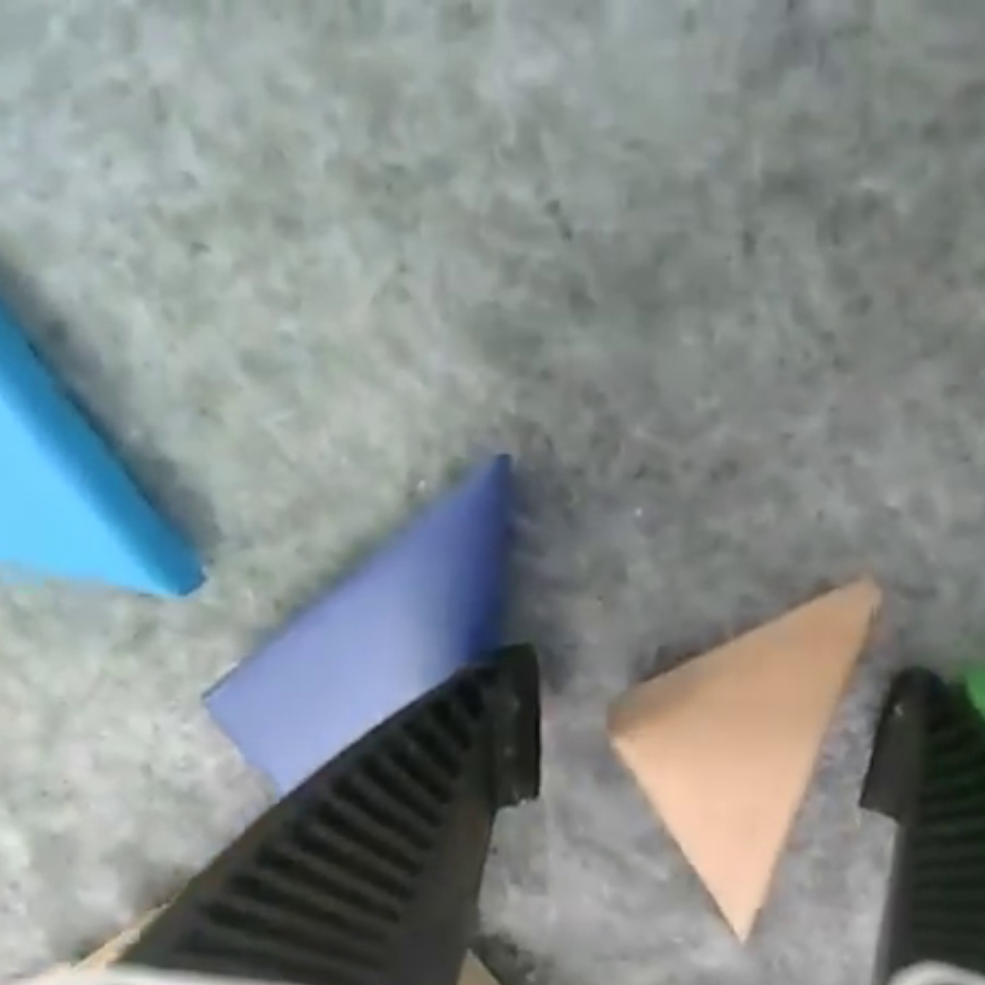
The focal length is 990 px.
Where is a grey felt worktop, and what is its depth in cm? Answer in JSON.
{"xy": [769, 219], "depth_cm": 10.7}
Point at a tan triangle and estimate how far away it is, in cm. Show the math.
Pixel: (737, 732)
Opposite edges: (628, 690), (815, 764)
Span in the image = √((815 − 628)² + (764 − 690)²) = 201 px
Actual span ≈ 2.3 cm
Distance = focal length × actual span / span in the image = 990 × 2.3 / 201 = 11.3 cm
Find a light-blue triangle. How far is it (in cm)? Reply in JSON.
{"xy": [16, 459], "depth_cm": 11.5}
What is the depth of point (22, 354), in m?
0.117
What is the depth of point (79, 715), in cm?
13.4
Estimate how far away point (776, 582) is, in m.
0.117
